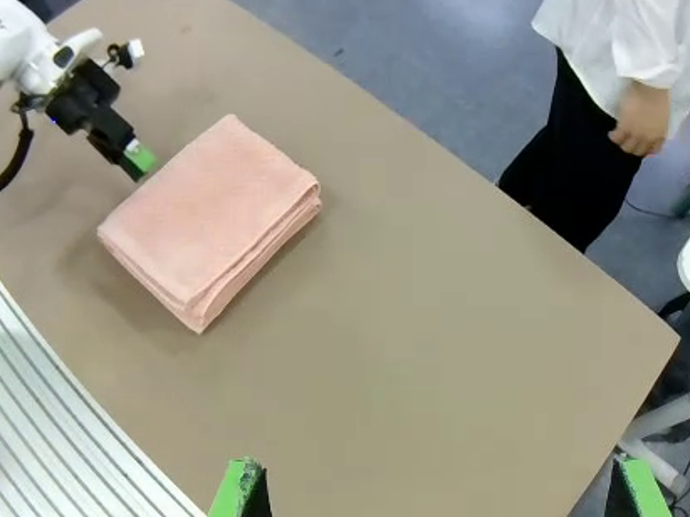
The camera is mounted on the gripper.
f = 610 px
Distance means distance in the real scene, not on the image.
Any idea how far the point at column 524, row 234 is from the point at column 381, row 22?
1659 mm.

Depth of the point at column 501, row 145 from the viewer?
1994 mm.

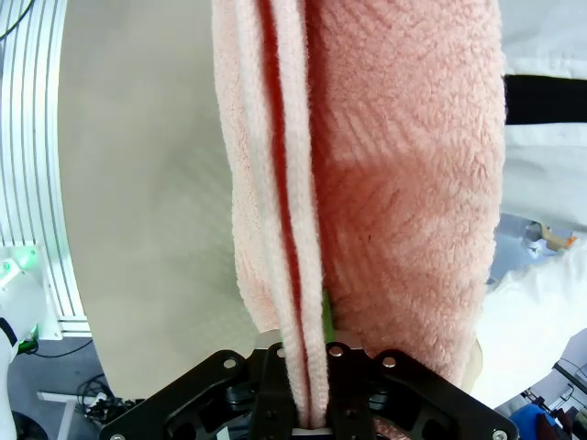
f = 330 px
Any idea how far the point at column 188, row 247 is from the point at column 19, row 157?
419 mm.

Depth of the point at column 86, row 280 from the viewer?
476 mm.

